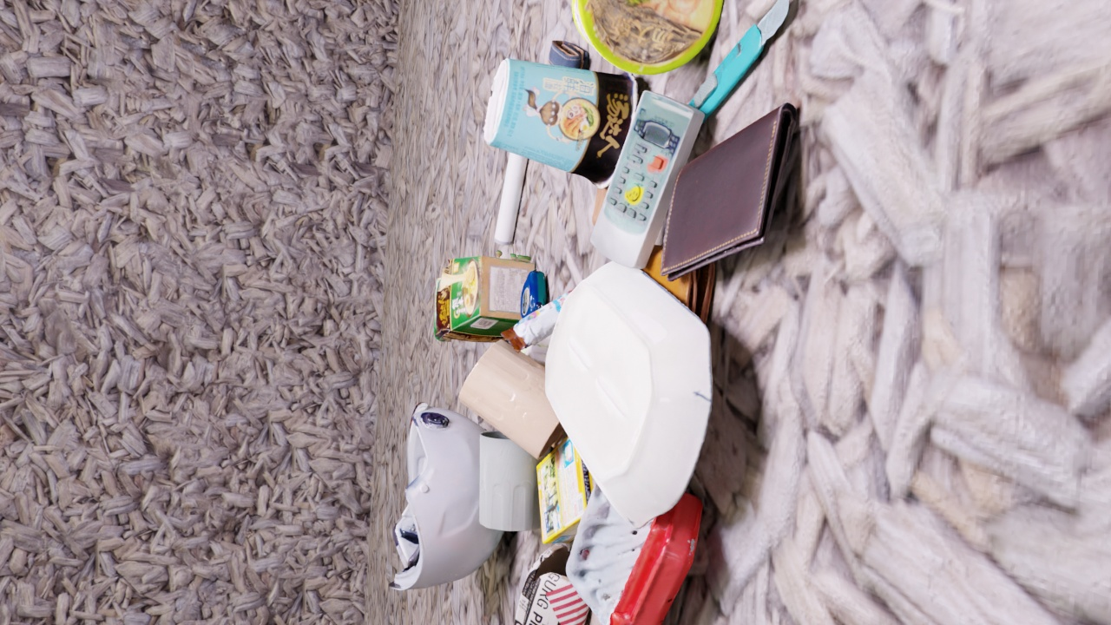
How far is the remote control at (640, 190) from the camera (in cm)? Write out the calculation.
Edges: (676, 101), (615, 263)
True span parallel to the image plane ≈ 13.8 cm
Span in the image = √((676 - 615)² + (263 - 101)²) = 173 px
Focal length ≈ 800 px
Depth = focal length · true span / span in the image = 800 · 13.8 / 173 = 63.8 cm
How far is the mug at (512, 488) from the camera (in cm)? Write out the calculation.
Edges: (500, 432), (500, 530)
True span parallel to the image plane ≈ 11.5 cm
Span in the image = 530 - 432 = 98 px
Depth = focal length · true span / span in the image = 800 · 11.5 / 98 = 93.9 cm
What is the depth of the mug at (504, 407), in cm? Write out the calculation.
Edges: (470, 370), (564, 437)
True span parallel to the image plane ≈ 12.2 cm
Span in the image = √((564 - 470)² + (437 - 370)²) = 115 px
Depth = focal length · true span / span in the image = 800 · 12.2 / 115 = 84.9 cm
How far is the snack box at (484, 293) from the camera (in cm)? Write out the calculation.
Edges: (435, 337), (534, 264)
True span parallel to the image plane ≈ 16.0 cm
Span in the image = √((534 - 435)² + (337 - 264)²) = 123 px
Depth = focal length · true span / span in the image = 800 · 16.0 / 123 = 104.1 cm
